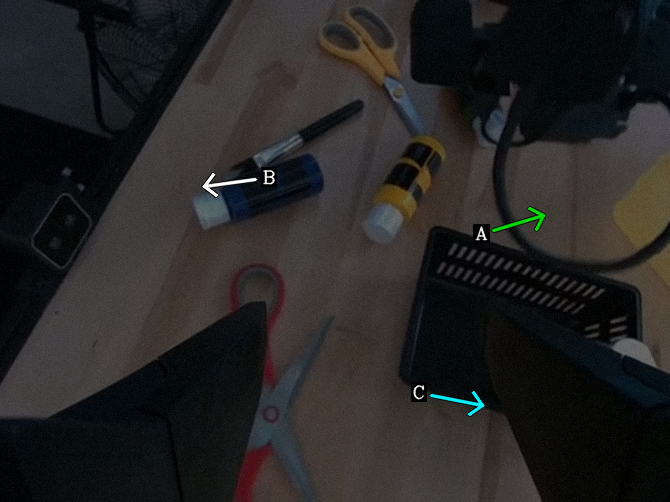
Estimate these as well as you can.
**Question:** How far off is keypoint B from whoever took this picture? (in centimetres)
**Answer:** 36.9

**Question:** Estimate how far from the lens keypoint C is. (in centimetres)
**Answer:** 27.9

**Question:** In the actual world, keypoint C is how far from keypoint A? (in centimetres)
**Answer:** 19.6

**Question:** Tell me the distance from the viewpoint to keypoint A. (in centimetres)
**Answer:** 39.6

